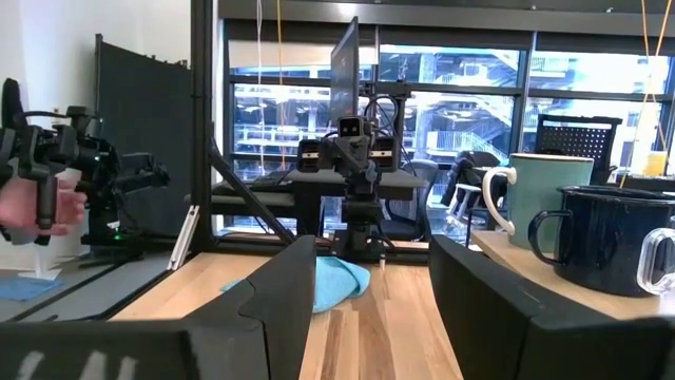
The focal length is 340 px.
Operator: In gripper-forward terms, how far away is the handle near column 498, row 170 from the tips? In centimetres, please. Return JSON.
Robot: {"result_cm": 33.4}
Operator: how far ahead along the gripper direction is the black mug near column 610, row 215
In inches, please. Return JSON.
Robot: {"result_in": 7.1}
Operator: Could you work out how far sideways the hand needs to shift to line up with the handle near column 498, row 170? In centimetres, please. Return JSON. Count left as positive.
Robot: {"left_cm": -19.2}
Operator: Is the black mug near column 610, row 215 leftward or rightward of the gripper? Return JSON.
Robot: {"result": "right"}
